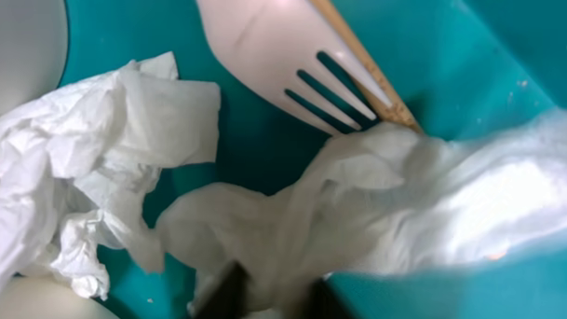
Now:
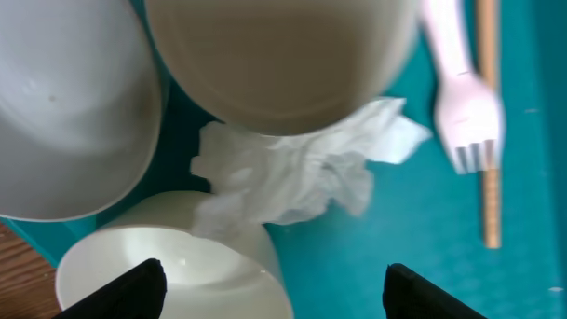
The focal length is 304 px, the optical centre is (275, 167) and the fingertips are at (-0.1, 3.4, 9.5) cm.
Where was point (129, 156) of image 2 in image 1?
out of view
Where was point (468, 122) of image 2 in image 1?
[257, 31]
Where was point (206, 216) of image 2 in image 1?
out of view
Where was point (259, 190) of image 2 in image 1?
out of view
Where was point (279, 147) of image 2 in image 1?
out of view
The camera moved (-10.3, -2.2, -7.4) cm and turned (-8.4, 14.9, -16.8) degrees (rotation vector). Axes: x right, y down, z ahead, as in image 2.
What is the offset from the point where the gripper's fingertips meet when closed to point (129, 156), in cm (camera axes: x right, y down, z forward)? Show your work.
In image 1: out of view, so can't triangulate
Estimated depth ≈ 14.1 cm
Right of the camera = (x - centre x) * depth / focal length = (129 - 275) * 14.1 / 304 = -6.8 cm
Down from the camera = (y - centre y) * depth / focal length = (156 - 167) * 14.1 / 304 = -0.5 cm
Offset = (right, down, depth) - fingertips = (-6.8, -0.5, 14.1) - (-0.1, 3.4, 9.5) = (-6.7, -3.9, 4.6) cm
Would closing now pinch that exact spot? no
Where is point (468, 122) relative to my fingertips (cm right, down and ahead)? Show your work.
In image 1: (257, 31)
Lens distortion: small
Without the rotation = (257, 31) rotated by (8.4, -14.9, 16.8) degrees = (224, -44)
Disparity in x = 224 - 468 = -244 px
Pixels from centre = 224 - 275 = -51 px
Depth = (focal length * move right - pixels from centre * move ahead) / disparity = (304 * (-10.3) - (-51) * (-7.4)) / (-244) = (-3131.2 - 377.4) / (-244) = -3508.6 / (-244) = 14.4 cm
Right of the camera ≈ 9.3 cm
Down from the camera ≈ -2.2 cm
Offset = (right, down, depth) - fingertips = (9.3, -2.2, 14.4) - (-0.1, 3.4, 9.5) = (9.4, -5.6, 4.9) cm
Would closing now pinch that exact spot? no
